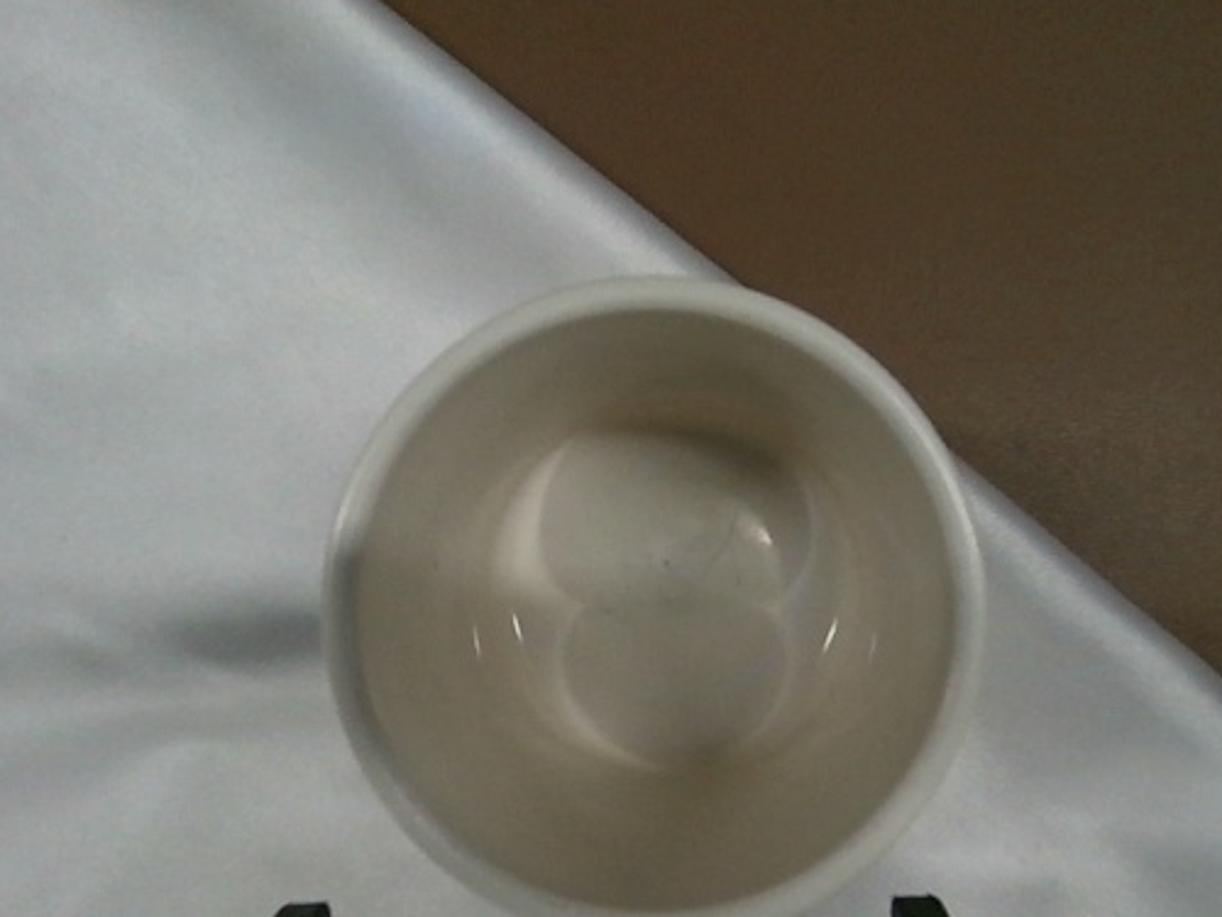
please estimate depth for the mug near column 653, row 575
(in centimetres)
It's about 17.8 cm away.
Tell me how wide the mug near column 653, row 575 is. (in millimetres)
Something like 107 mm.
